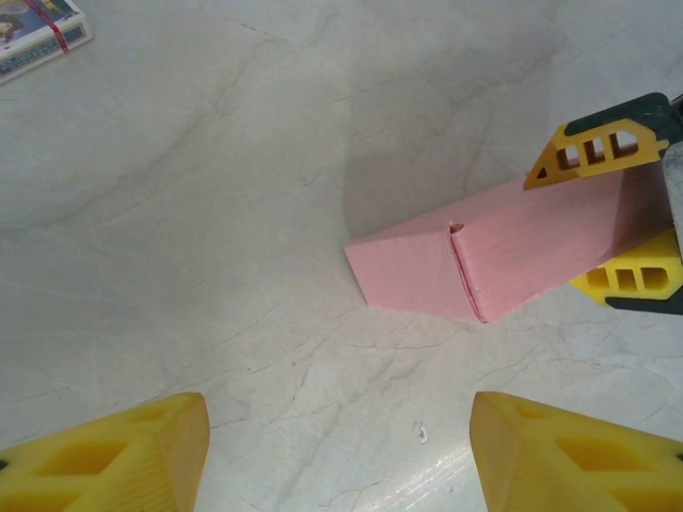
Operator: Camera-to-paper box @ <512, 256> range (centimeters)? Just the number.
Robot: 16.8
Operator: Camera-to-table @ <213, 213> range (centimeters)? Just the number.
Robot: 24.2
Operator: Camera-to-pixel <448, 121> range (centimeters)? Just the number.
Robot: 30.8
